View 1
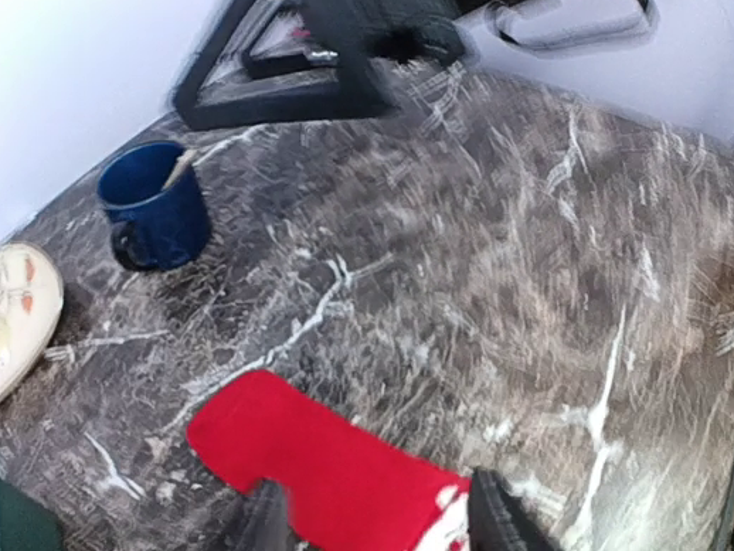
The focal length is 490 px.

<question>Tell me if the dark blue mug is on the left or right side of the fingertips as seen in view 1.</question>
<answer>left</answer>
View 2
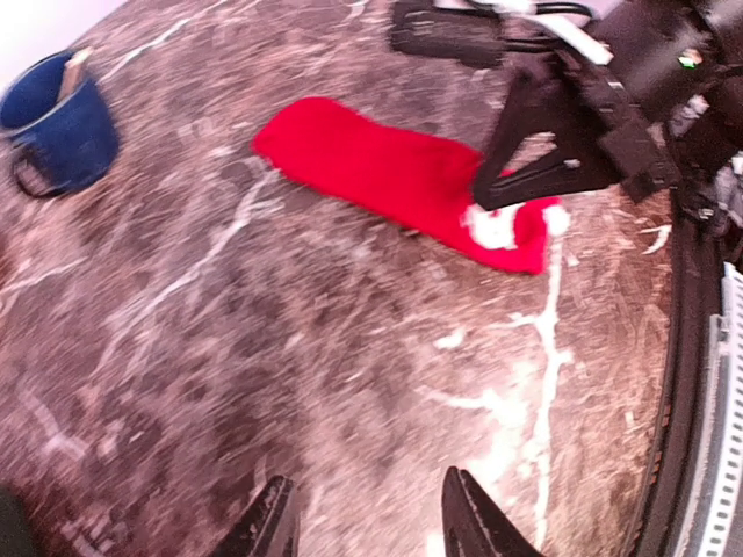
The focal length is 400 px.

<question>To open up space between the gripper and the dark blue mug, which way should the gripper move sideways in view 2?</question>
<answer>right</answer>
